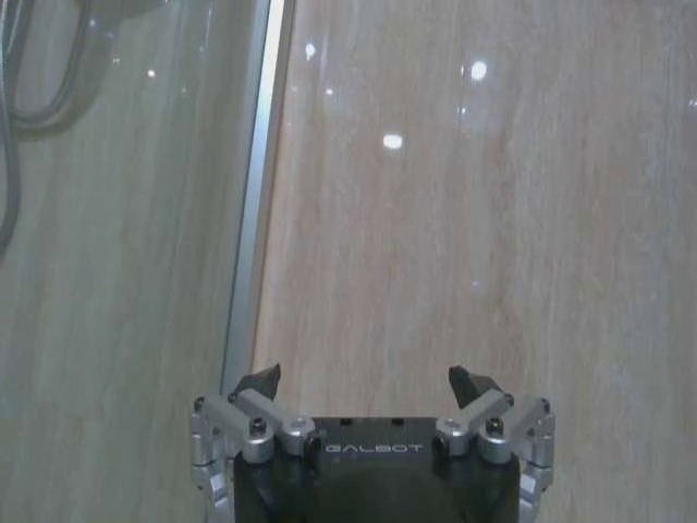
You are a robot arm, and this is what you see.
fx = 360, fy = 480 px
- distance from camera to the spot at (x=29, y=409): 0.343 m.
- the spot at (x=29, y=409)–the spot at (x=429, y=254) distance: 0.439 m.
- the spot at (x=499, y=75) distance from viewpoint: 0.454 m.
